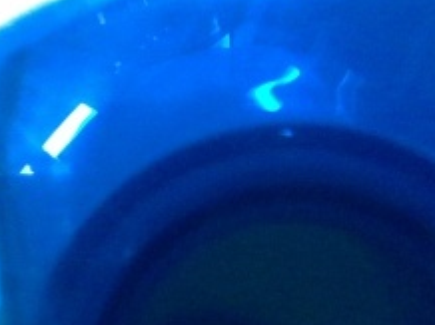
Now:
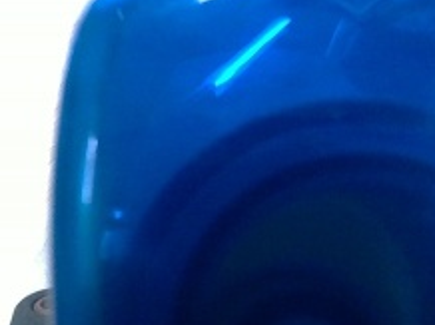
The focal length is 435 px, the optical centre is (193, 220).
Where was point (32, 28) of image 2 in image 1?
out of view
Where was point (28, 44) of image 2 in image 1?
out of view
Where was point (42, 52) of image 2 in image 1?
out of view
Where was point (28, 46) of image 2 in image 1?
out of view
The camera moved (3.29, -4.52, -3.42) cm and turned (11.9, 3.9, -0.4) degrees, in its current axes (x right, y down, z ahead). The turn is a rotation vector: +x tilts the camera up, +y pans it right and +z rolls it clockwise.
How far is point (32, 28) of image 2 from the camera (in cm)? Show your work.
Same point in image 1: out of view, so can't triangulate
Depth ≈ 27.3 cm
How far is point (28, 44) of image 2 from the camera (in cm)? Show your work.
Same point in image 1: out of view, so can't triangulate
Depth ≈ 27.0 cm
